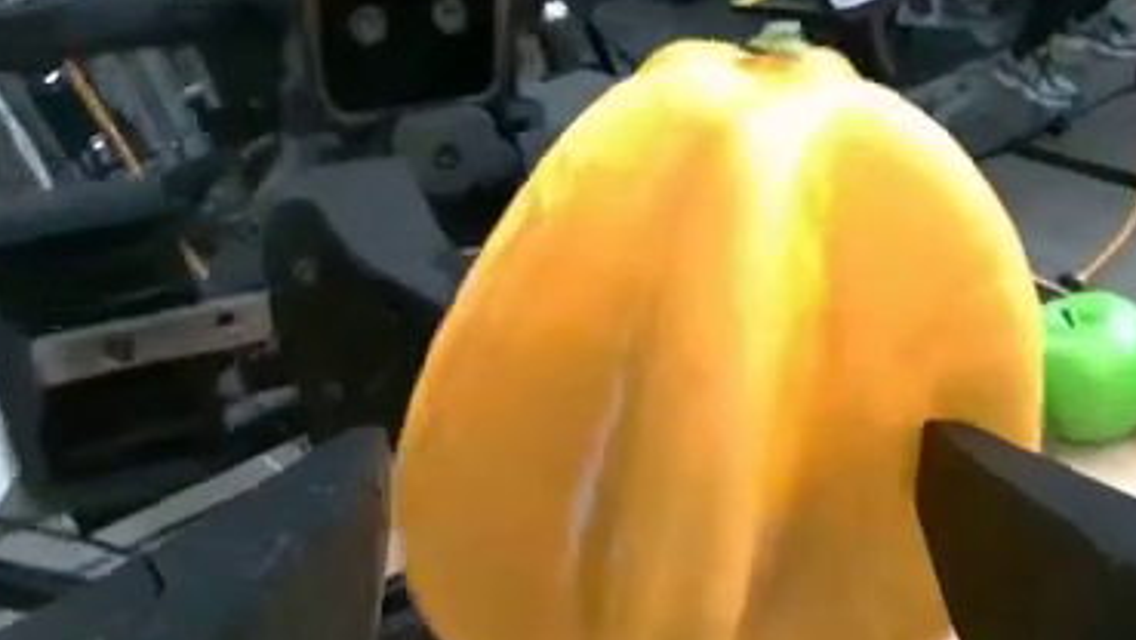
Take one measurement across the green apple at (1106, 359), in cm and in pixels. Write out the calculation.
Physical span ≈ 8.0 cm
Endpoints: (1106, 293), (1106, 441)
Span in the image = 441 − 293 = 148 px
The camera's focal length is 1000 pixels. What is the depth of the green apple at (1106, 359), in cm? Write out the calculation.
Distance from the camera = focal length × physical span ÷ span in the image = 1000 × 8.0 ÷ 148 = 54.1 cm
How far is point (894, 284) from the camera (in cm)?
10.4
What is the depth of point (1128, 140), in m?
2.97
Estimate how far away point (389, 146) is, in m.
0.20
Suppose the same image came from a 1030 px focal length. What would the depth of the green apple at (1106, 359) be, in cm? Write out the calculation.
Distance from the camera = focal length × physical span ÷ span in the image = 1030 × 8.0 ÷ 148 = 55.7 cm
